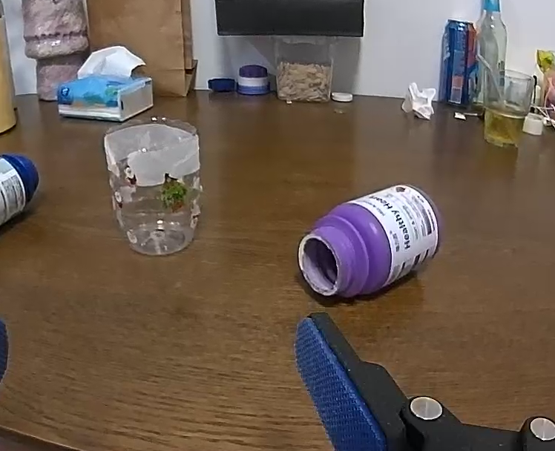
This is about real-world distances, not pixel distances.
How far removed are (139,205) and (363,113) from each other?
52.5cm

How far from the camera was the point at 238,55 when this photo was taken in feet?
2.804

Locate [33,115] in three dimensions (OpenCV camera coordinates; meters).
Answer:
(-0.428, -0.197, 0.710)

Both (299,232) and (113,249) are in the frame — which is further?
(299,232)

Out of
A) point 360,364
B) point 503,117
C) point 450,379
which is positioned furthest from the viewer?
point 503,117

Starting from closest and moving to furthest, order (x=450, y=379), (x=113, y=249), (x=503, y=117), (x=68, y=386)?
(x=68, y=386)
(x=450, y=379)
(x=113, y=249)
(x=503, y=117)

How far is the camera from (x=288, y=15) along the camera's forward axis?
0.692 meters

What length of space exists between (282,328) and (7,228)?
26.7cm

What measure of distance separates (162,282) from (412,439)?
0.263 m

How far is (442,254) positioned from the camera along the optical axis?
1.210 ft

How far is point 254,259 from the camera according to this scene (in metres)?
0.350

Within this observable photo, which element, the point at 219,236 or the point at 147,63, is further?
the point at 147,63

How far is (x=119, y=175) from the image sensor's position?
30.8cm

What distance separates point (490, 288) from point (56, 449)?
31.1cm

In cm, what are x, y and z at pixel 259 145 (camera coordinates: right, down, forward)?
(-2.2, -10.2, 58.0)

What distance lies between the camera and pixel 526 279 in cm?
33.9

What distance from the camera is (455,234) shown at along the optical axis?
39.7cm

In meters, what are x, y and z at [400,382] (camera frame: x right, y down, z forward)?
(0.075, 0.089, 0.247)

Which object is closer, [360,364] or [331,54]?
[360,364]

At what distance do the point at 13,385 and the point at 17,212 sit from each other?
0.672 ft

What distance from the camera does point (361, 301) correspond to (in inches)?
12.21

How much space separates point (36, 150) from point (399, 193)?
1.568 feet

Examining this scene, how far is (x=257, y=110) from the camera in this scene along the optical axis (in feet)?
2.414
